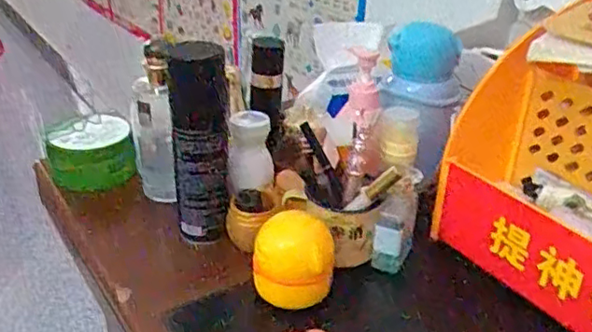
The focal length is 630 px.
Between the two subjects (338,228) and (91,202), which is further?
(91,202)

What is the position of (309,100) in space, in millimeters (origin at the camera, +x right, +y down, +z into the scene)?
(18, -85, 810)

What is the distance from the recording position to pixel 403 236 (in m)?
0.578

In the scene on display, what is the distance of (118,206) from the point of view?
2.220ft

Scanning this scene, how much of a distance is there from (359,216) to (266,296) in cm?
10.7

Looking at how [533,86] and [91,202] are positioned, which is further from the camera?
[91,202]

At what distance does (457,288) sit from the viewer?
22.93 inches

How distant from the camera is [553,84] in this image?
1.961 feet

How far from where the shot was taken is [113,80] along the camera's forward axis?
0.630 metres

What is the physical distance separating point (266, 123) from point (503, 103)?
0.740 ft

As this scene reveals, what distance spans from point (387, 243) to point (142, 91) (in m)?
0.273

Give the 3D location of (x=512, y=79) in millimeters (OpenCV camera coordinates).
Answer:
(199, -80, 578)

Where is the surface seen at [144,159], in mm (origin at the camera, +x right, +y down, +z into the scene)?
(-165, -8, 679)

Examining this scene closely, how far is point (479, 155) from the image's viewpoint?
0.624m

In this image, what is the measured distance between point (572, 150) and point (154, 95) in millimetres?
399

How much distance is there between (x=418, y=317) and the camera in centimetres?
58.3

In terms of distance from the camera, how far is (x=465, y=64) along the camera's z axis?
0.762 m

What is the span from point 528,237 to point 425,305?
115mm

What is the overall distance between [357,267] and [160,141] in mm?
241

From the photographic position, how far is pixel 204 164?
0.638m

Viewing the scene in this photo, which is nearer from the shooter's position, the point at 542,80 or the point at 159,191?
the point at 542,80
